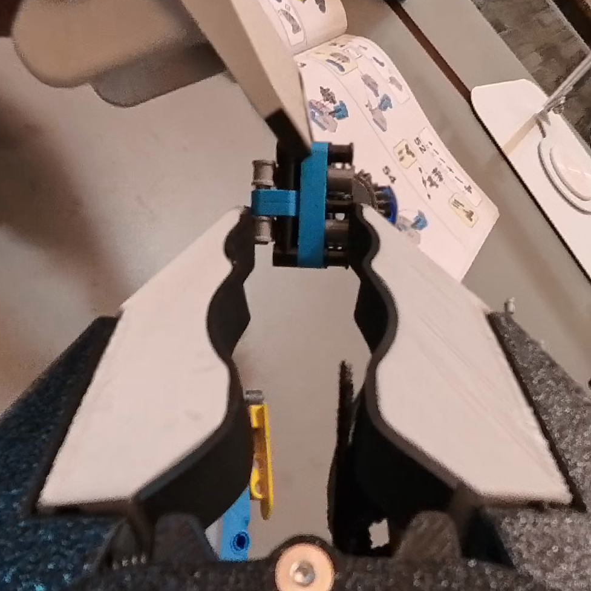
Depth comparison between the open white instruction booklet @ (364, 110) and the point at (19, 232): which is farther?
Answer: the open white instruction booklet @ (364, 110)
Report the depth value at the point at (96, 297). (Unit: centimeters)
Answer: 19.3 centimetres
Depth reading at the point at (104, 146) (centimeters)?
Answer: 22.0 centimetres
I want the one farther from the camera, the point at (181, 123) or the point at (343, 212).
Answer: the point at (181, 123)
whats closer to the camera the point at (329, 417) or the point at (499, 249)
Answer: the point at (329, 417)
